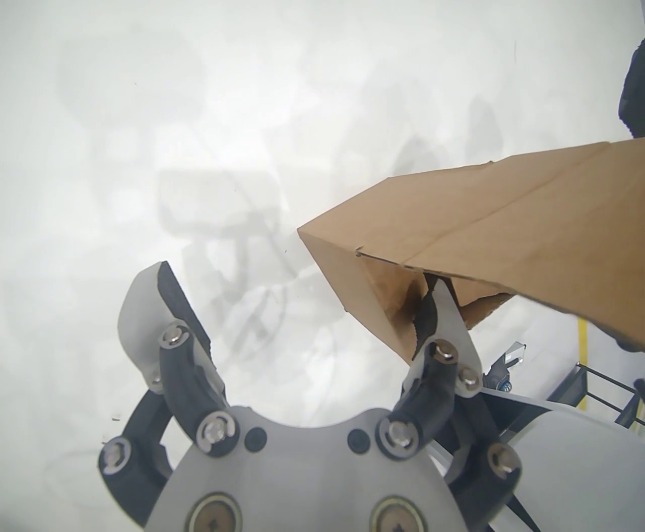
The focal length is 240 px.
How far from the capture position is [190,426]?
6.2 cm

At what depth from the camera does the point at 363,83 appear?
0.154 m

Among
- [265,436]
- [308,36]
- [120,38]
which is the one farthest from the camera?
[308,36]

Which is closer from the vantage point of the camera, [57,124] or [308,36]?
[57,124]

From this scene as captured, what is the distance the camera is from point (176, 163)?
13.2cm

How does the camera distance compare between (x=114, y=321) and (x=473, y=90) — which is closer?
(x=114, y=321)

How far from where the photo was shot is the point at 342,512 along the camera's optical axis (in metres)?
0.045

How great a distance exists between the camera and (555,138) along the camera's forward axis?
0.229 meters

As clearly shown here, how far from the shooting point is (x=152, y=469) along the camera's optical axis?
0.209ft

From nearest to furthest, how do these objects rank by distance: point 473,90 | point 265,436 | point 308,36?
point 265,436 < point 308,36 < point 473,90

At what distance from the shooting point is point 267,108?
14.0cm

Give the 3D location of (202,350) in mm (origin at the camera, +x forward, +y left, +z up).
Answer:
(84, 37, -28)

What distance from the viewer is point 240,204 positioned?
0.149m

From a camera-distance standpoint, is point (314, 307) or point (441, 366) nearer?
point (441, 366)

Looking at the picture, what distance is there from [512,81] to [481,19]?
59mm

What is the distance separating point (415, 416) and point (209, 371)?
2.55 inches

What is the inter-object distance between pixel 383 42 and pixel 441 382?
201 millimetres

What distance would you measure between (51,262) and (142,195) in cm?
6.3

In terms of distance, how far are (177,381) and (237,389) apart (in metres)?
0.129

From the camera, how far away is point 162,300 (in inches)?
3.45

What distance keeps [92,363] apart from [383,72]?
0.881 feet

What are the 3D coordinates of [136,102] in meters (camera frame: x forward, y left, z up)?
(0.119, 0.090, 0.088)

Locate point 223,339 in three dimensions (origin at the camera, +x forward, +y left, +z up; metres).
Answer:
(0.169, 0.060, -0.049)
